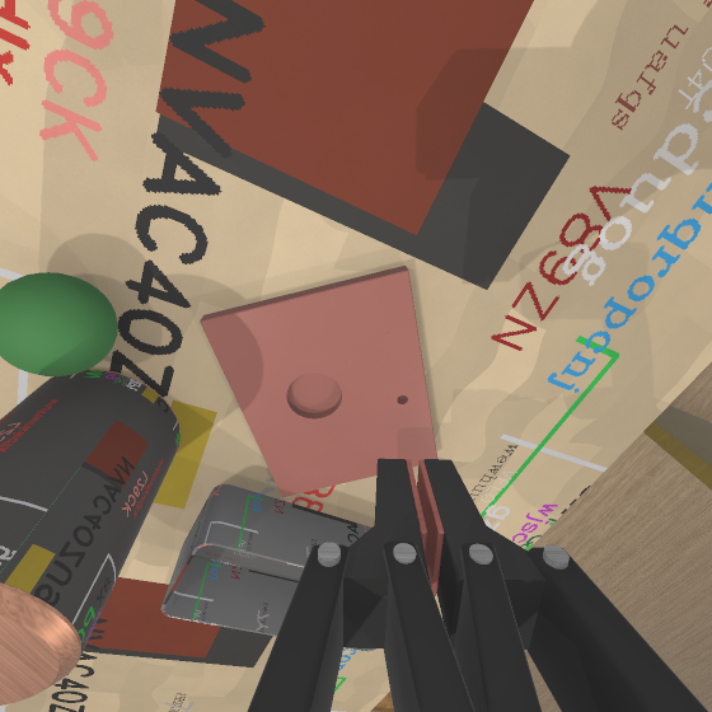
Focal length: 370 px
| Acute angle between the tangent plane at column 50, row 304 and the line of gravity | 37 degrees |
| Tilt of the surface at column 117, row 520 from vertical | 0 degrees |
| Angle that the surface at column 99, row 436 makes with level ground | 90 degrees |
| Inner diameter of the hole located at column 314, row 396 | 1 inch |
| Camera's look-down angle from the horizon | 61 degrees |
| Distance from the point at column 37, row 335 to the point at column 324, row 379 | 5 inches |
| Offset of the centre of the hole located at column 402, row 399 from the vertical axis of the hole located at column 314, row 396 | 2 inches |
